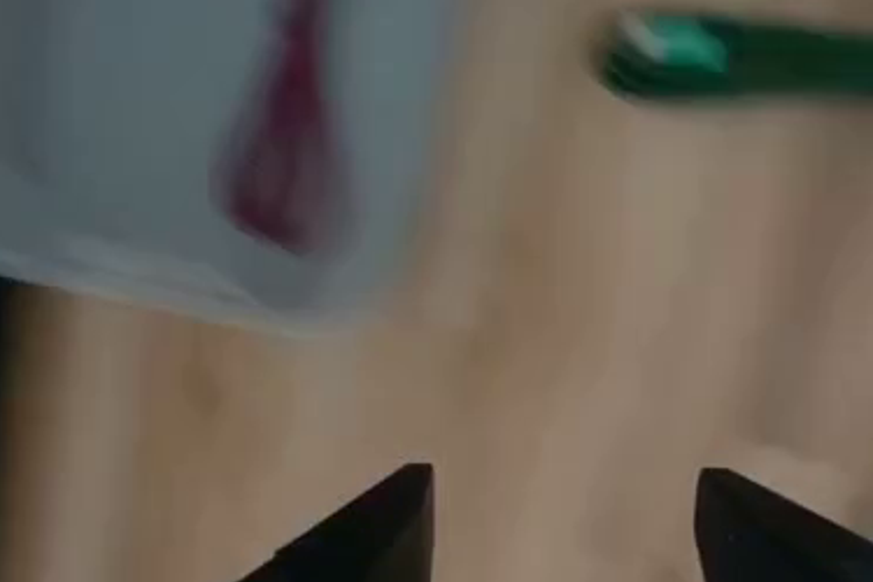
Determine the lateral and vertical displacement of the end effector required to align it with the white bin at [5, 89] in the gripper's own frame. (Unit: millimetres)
169 millimetres left; 61 millimetres up.

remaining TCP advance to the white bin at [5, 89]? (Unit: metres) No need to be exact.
Around 0.15 metres.

